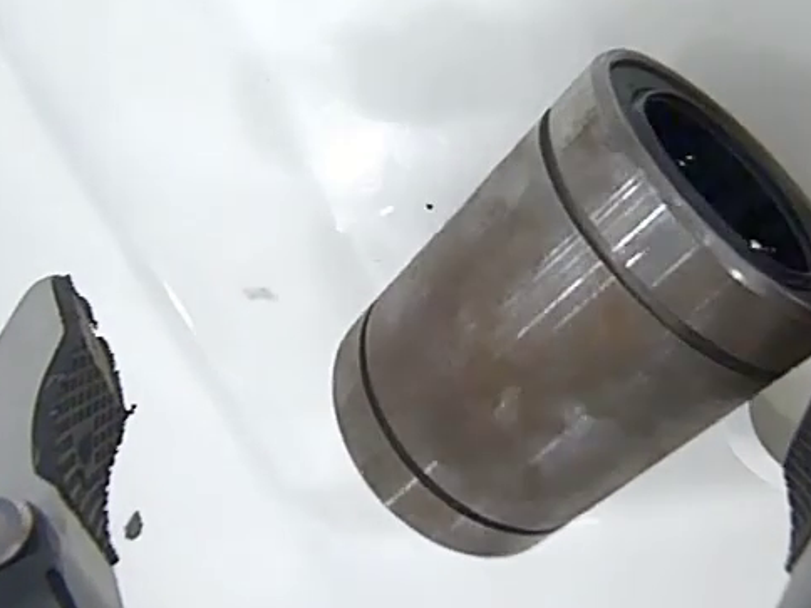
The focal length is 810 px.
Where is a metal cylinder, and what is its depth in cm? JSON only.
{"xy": [562, 329], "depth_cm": 10.6}
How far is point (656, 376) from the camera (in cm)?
10.5
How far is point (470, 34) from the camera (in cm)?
14.2
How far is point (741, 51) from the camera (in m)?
0.130
